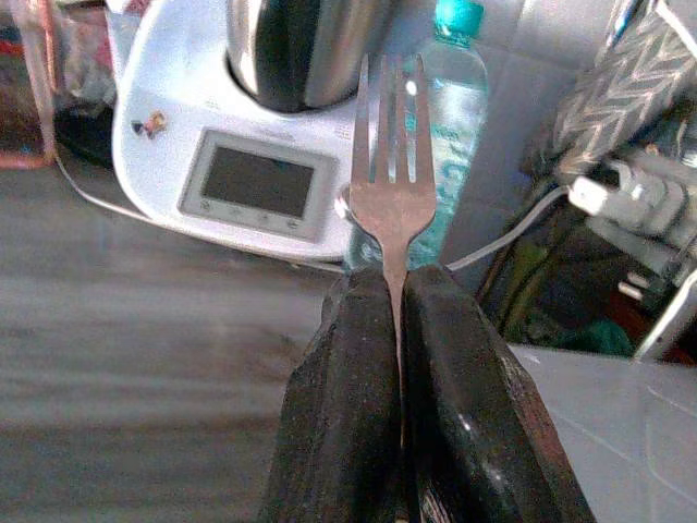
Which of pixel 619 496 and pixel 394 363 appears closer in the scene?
pixel 394 363

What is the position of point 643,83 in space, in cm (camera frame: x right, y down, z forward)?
(31.7, -18.7, 48.2)

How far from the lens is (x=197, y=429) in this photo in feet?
0.737

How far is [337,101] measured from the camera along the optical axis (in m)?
0.435

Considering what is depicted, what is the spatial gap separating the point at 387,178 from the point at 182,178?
308 millimetres

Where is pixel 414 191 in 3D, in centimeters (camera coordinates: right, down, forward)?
(1.7, -1.8, 12.1)

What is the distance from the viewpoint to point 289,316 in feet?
1.098

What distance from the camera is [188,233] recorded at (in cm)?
37.8

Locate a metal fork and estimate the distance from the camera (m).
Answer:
(392,185), 0.122 m

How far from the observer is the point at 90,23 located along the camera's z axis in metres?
0.523

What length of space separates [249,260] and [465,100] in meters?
0.228

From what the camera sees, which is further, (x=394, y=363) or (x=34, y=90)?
(x=34, y=90)

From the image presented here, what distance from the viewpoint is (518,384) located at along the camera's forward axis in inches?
2.46

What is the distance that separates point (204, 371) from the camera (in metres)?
0.263

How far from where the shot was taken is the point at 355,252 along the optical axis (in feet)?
1.104

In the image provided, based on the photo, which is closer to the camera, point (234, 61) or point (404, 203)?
point (404, 203)

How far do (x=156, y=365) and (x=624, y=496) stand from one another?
28.2cm

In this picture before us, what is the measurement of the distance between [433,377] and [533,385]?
16mm
